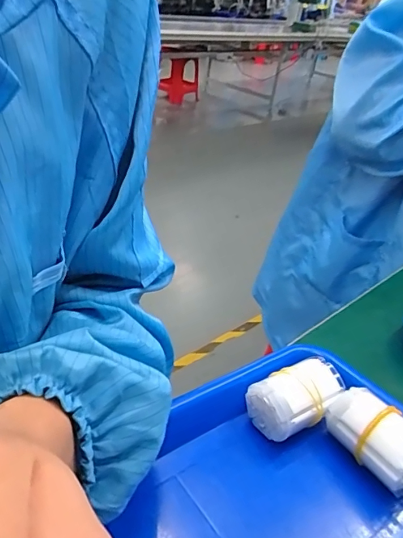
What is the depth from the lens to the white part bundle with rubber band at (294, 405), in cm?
31.2
